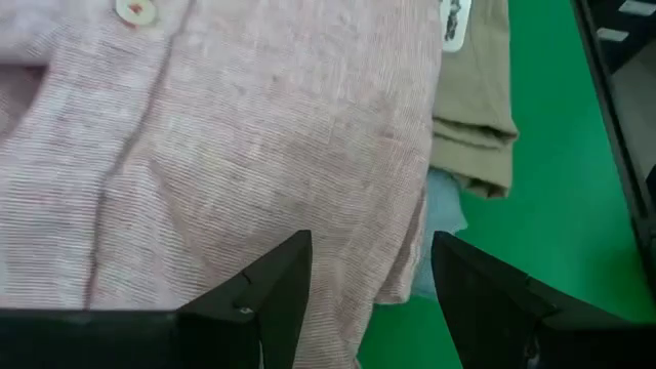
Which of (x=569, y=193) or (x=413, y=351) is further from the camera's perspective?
(x=569, y=193)

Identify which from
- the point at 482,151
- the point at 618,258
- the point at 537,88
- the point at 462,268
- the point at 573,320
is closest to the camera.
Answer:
the point at 573,320

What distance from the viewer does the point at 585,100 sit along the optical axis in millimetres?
267

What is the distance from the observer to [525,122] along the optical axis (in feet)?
0.822

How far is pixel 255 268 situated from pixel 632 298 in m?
0.237

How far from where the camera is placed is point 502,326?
0.213 ft

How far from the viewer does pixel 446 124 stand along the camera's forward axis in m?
0.157

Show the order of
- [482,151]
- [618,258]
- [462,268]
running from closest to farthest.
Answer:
[462,268] → [482,151] → [618,258]

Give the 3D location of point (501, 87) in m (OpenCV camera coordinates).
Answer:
(0.094, -0.055, 0.182)

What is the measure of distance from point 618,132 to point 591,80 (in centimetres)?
5.4

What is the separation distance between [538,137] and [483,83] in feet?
0.333

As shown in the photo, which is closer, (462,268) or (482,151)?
(462,268)

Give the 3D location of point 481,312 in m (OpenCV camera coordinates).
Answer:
(0.033, 0.027, 0.073)

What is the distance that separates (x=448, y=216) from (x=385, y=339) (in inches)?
2.95

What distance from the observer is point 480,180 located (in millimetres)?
170

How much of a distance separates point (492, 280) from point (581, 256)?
0.186 m

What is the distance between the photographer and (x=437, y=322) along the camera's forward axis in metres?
0.181

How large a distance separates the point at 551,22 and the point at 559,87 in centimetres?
8.7

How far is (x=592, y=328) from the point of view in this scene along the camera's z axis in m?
0.045

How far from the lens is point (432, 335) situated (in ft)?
0.583

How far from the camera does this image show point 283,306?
0.073m

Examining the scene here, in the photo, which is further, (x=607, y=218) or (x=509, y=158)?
(x=607, y=218)

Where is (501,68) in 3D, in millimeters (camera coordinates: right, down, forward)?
(100, -70, 192)
